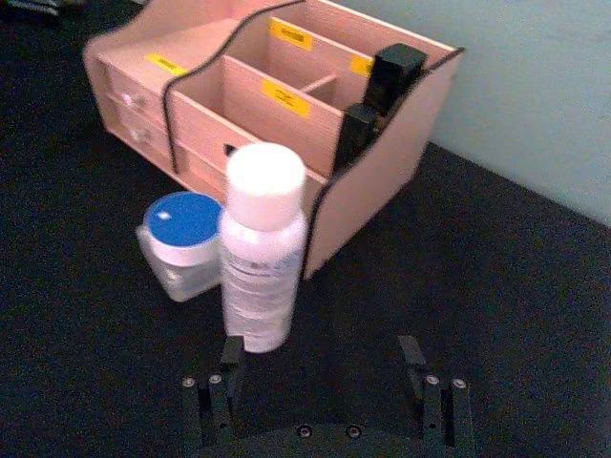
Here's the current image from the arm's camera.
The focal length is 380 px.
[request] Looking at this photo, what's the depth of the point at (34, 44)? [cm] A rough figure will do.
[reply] Estimated at 50 centimetres.
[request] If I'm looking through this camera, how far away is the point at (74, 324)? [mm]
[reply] 256 millimetres.
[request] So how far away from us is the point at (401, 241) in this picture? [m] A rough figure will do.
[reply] About 0.34 metres from the camera.
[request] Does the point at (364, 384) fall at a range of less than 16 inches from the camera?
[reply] yes
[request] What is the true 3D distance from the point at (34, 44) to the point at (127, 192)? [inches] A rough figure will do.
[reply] That's roughly 13 inches.
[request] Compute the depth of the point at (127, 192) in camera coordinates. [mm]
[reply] Roughly 343 millimetres.
